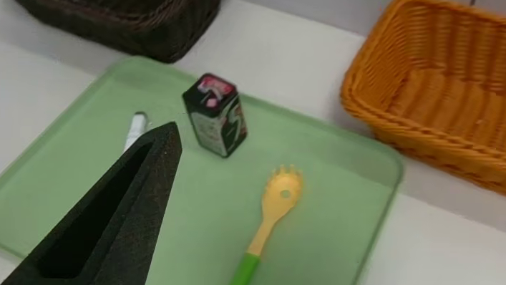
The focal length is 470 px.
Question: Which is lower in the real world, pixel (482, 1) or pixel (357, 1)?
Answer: pixel (357, 1)

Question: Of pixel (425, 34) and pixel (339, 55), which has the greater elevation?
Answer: pixel (425, 34)

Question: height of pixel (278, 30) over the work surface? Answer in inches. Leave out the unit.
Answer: 0.0

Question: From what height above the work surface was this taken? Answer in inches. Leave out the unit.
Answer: 16.1

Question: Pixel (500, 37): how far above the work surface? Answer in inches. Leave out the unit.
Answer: 2.6

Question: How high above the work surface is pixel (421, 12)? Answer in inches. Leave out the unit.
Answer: 2.8

